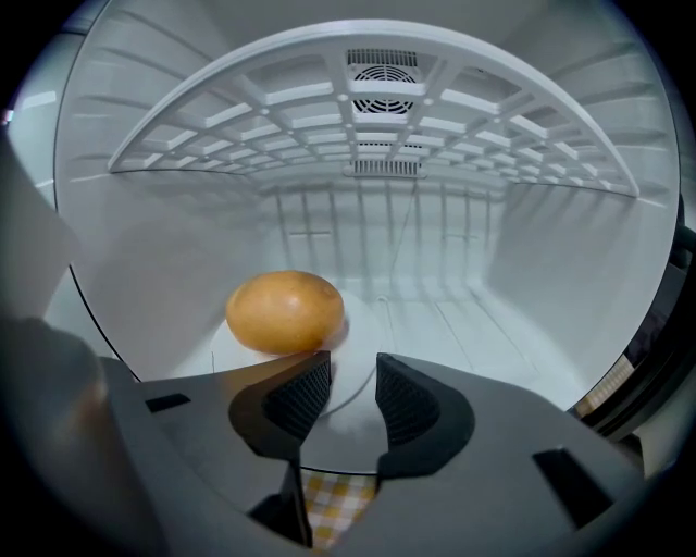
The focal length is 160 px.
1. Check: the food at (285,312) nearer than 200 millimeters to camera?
Yes
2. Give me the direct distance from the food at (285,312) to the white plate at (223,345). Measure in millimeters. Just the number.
101
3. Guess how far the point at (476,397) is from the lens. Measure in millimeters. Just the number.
49
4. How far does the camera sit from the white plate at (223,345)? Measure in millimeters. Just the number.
128
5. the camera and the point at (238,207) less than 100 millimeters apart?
No
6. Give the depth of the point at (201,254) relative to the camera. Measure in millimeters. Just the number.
123
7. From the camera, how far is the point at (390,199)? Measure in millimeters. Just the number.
193
